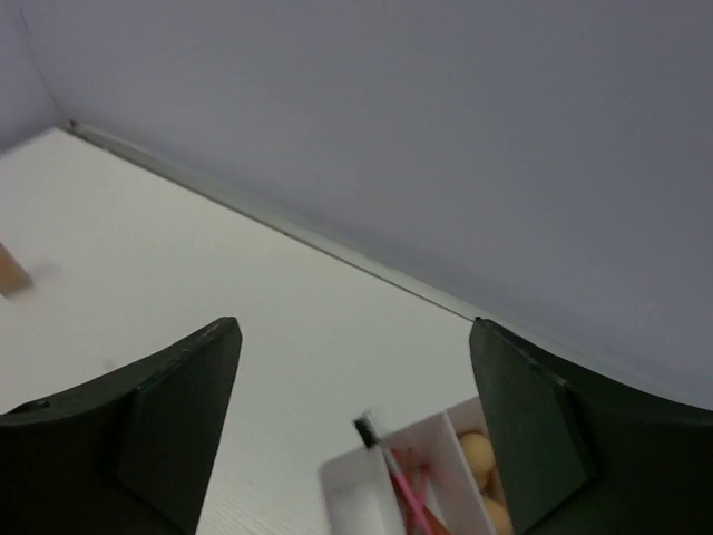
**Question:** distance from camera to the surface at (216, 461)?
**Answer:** 0.398 m.

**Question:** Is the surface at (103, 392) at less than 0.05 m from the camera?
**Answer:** No.

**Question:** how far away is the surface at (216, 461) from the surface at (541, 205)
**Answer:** 0.378 m.

